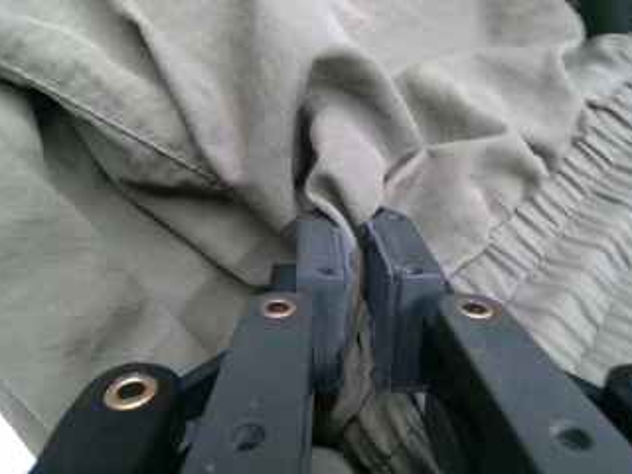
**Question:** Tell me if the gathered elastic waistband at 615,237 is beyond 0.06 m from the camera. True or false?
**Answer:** True

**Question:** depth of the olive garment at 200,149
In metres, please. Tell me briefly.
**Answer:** Roughly 0.091 m.

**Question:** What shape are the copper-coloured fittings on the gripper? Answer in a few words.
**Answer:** Round, like rings

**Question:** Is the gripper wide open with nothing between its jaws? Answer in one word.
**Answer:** No

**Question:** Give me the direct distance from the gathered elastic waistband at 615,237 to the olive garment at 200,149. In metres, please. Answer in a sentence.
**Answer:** It's about 0.135 m.

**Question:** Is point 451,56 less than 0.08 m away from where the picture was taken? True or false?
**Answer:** False

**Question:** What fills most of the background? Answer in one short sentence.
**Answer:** Wrinkled grey-beige fabric fills most of the background.

